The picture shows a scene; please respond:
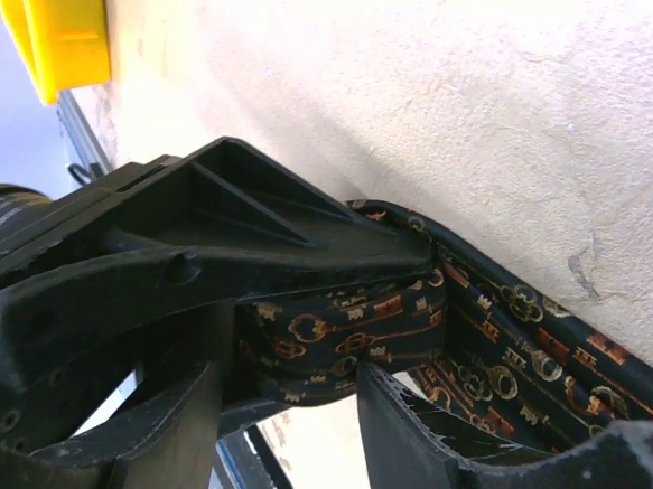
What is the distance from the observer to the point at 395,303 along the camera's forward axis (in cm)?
14.2

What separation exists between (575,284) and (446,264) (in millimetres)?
37

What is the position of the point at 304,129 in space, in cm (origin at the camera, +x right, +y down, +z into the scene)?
(-1.0, -4.9, 20.6)

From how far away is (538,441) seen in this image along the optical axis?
0.14m

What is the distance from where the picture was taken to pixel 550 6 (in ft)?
0.37

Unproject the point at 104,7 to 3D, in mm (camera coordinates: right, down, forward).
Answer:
(-193, -206, 407)

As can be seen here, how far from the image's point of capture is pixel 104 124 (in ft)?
1.71

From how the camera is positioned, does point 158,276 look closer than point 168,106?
Yes

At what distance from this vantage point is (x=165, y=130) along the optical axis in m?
0.36

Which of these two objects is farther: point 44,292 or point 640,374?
point 640,374

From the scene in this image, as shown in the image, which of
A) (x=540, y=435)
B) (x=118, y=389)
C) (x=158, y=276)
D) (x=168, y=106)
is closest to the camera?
(x=158, y=276)

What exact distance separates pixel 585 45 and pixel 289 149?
132mm

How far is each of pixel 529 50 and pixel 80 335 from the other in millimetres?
123

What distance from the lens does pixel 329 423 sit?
252 mm

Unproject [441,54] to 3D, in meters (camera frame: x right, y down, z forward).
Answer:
(0.033, -0.054, 0.141)

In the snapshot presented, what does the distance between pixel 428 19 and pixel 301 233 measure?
71mm

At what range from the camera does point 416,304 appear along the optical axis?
145 millimetres

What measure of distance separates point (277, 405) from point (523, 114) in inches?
4.43

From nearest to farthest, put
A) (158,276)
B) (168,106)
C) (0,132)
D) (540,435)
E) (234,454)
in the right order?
(158,276) → (540,435) → (168,106) → (234,454) → (0,132)

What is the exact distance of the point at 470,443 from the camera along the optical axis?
0.258 feet

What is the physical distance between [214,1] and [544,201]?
0.20 m

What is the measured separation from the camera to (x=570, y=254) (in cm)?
12.4

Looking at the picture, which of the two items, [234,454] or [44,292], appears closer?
[44,292]
